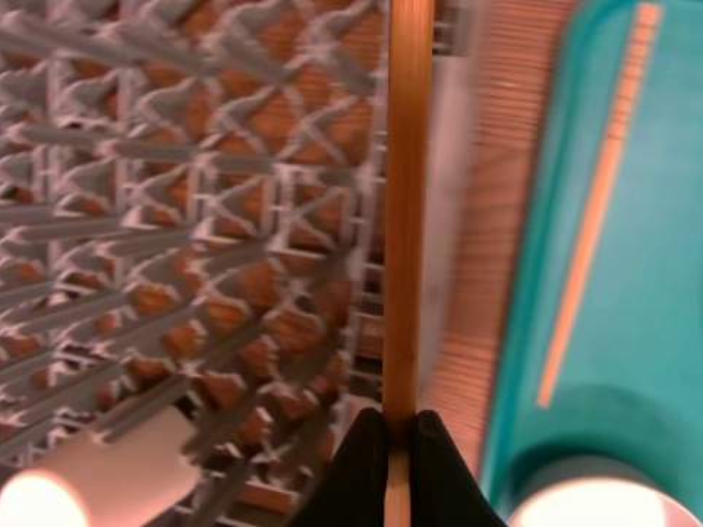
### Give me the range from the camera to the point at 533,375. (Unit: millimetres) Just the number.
291

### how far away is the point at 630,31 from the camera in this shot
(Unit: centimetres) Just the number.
24.4

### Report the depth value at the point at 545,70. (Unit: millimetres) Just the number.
264

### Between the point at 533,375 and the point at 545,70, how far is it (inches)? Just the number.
7.2

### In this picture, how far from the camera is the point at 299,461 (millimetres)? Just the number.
321

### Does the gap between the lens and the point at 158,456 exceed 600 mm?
no

